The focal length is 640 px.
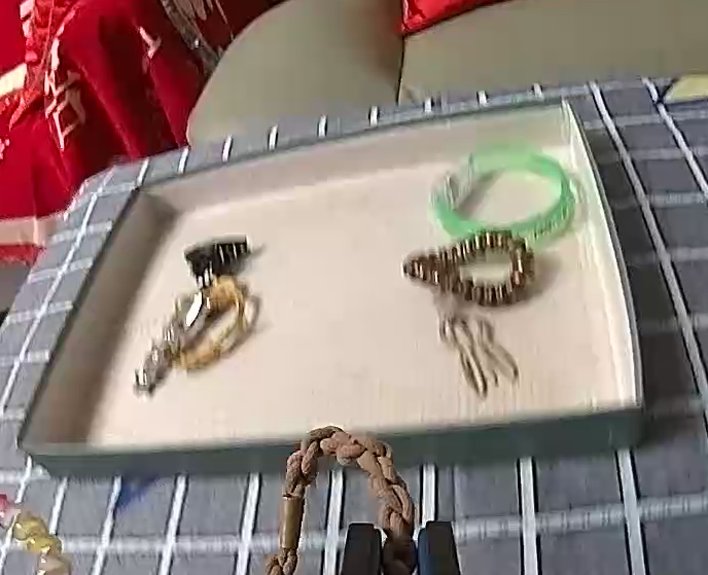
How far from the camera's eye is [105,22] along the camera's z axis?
798 millimetres

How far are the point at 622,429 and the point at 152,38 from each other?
0.83 m

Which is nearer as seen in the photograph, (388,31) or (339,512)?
(339,512)

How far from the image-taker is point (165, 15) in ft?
2.74

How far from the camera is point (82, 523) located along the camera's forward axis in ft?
0.92

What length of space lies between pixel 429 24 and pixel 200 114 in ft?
1.06

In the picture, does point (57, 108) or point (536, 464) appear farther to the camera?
point (57, 108)

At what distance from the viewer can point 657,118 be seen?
362mm

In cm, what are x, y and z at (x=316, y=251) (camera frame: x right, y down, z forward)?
(-2.1, -2.0, 35.5)

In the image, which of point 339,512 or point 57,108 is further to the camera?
point 57,108

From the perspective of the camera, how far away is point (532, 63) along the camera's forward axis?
632 millimetres

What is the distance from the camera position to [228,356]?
319 millimetres

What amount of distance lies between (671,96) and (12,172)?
3.276ft

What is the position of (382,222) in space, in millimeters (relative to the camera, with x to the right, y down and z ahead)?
(16, -37, 355)

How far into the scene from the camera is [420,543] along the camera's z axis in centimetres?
10.6

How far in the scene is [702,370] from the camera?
0.24 metres

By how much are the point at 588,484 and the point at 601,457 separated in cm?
1.3

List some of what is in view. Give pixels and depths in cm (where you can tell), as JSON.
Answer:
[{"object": "black clip", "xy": [216, 254], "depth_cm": 35.9}, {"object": "brown bead bracelet", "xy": [475, 270]}, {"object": "gold bracelet", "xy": [216, 322]}, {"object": "green bangle", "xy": [507, 190]}, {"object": "braided brown rope bracelet", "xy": [295, 505]}]
